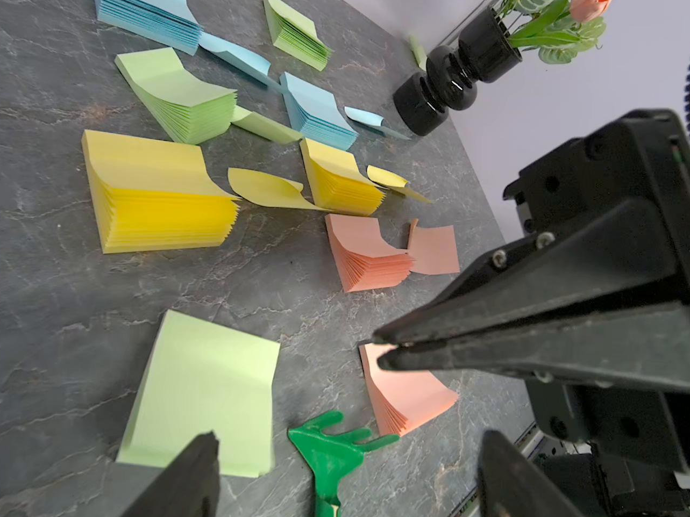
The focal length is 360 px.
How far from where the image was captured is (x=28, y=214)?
19.6cm

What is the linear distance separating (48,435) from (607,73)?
85.7 cm

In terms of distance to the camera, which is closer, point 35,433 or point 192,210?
point 35,433

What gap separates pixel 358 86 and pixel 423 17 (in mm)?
357

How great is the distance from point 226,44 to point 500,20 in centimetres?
42.1

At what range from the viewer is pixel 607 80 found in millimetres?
640

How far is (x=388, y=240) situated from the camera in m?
0.430

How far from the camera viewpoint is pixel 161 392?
194mm

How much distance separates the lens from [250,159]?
0.328 meters

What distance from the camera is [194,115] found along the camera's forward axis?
0.867 ft

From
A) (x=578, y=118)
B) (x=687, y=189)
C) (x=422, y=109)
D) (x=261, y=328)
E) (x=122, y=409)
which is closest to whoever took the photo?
(x=687, y=189)

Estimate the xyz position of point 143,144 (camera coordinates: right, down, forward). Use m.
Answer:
(-0.141, -0.074, 0.249)

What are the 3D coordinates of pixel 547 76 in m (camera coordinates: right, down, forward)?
(0.390, -0.331, 0.696)

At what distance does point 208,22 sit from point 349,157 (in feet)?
0.635

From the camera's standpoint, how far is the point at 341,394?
296 millimetres

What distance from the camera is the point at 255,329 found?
0.871 ft

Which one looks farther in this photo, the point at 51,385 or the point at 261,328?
the point at 261,328

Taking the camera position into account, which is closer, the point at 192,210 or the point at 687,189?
the point at 687,189

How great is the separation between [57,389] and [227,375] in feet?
0.273

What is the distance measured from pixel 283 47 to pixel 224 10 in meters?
0.074

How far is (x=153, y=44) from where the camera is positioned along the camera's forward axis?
30.3cm

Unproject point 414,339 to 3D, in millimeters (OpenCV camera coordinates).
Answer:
(19, 21, 101)

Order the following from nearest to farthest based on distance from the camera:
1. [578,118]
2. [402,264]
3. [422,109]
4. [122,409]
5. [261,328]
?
[122,409] → [261,328] → [402,264] → [422,109] → [578,118]
